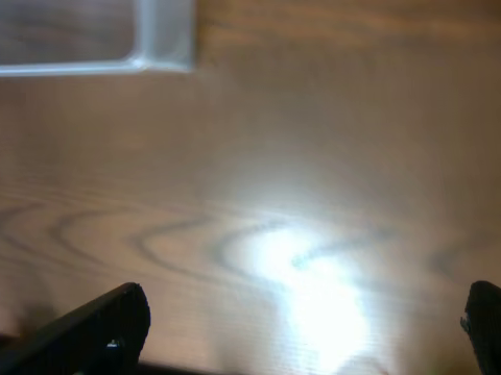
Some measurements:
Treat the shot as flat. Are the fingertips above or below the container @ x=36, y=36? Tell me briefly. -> In the shot, the fingertips are below the container @ x=36, y=36.
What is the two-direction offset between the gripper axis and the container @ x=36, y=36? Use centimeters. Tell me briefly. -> Go 29.0 cm to the left and 6.8 cm up.
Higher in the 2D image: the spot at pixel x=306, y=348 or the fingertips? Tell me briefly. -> In the 2D image, the fingertips appear higher than the spot at pixel x=306, y=348.
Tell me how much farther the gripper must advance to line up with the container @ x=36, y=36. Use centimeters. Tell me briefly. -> 32.5 cm more.
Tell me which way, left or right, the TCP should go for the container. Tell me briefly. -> From what I can see, left.
